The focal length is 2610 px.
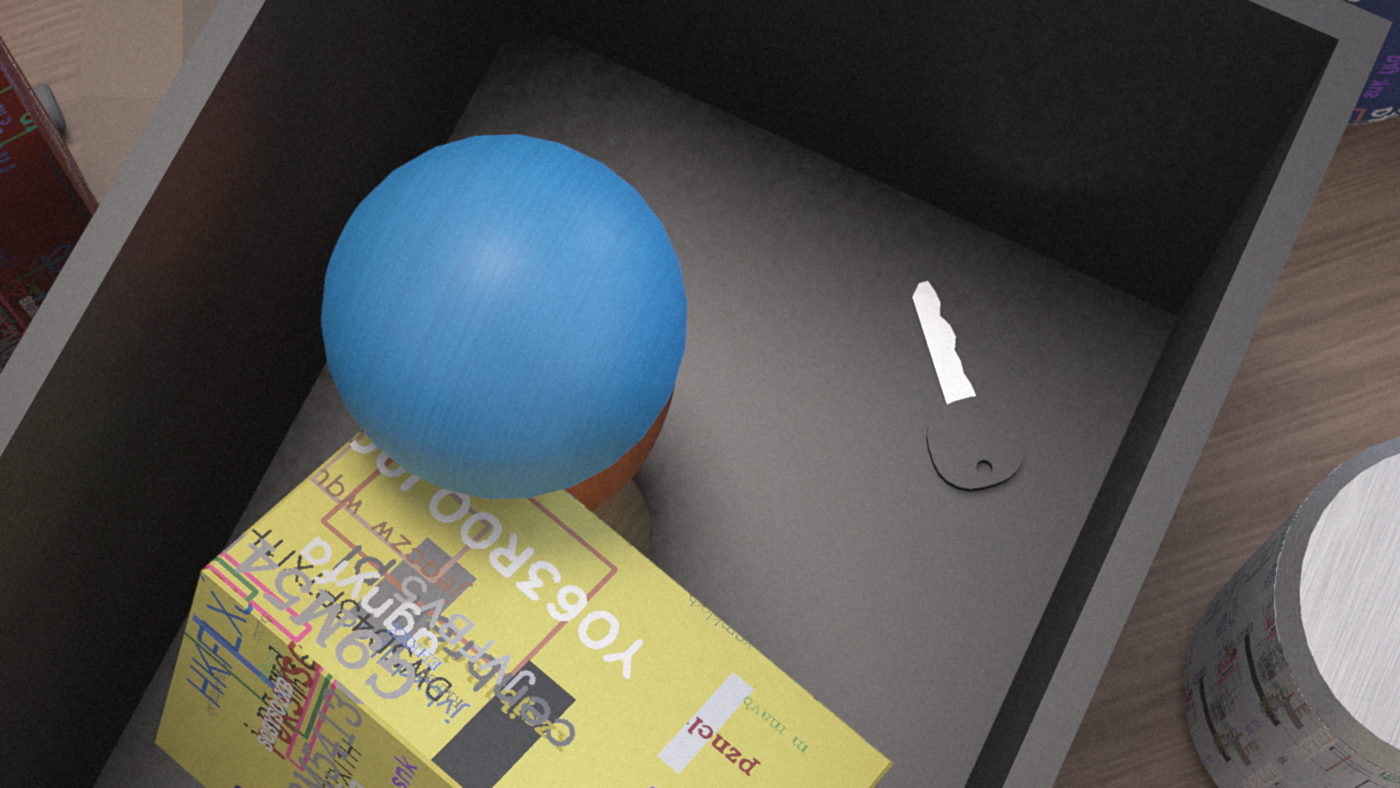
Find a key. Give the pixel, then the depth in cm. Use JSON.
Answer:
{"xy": [964, 413], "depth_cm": 63.9}

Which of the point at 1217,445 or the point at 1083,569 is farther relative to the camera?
the point at 1217,445

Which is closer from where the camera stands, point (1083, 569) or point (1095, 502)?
point (1083, 569)

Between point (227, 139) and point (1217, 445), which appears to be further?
point (1217, 445)

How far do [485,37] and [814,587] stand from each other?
16.0cm

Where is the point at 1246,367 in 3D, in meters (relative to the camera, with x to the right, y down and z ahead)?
(0.136, -0.007, 0.651)

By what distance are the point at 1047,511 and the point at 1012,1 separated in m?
0.149

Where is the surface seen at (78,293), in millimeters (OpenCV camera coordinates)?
(-113, -18, 474)

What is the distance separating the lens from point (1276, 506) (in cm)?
64.1

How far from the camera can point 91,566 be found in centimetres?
54.2

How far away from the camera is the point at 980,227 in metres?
0.656

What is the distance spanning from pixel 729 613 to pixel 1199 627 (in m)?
0.112

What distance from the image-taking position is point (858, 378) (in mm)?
645

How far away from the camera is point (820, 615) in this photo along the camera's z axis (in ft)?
2.061

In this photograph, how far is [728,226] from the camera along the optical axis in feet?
2.152

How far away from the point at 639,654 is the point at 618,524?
9.8cm

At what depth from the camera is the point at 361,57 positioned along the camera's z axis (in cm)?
56.3

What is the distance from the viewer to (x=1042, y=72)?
22.06 inches
